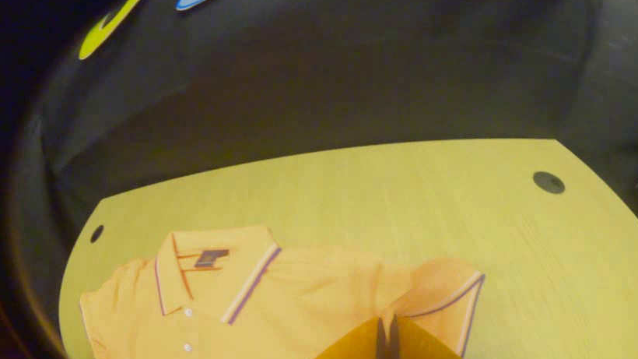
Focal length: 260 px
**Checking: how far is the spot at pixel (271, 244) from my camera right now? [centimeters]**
26.7 cm

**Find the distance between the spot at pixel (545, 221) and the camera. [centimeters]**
18.8 cm

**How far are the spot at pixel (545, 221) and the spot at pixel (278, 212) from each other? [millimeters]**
324 mm

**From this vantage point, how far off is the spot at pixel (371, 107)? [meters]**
0.352 m

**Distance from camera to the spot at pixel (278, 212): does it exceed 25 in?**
nope

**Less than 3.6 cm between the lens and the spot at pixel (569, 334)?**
nope

